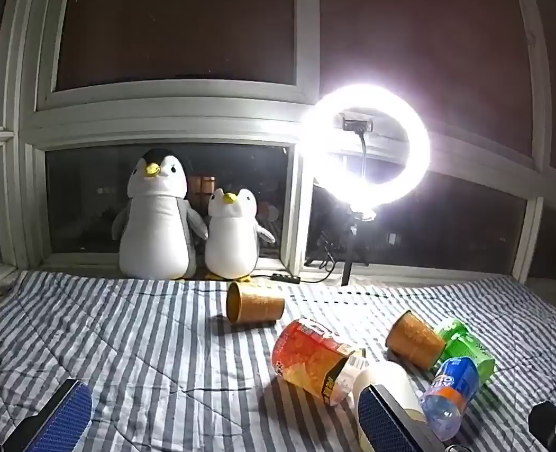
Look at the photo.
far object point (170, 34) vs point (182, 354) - Point (170, 34).
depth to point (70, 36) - 61.6 centimetres.
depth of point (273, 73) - 73.3 centimetres.
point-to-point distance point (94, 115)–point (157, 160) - 21.5 centimetres.
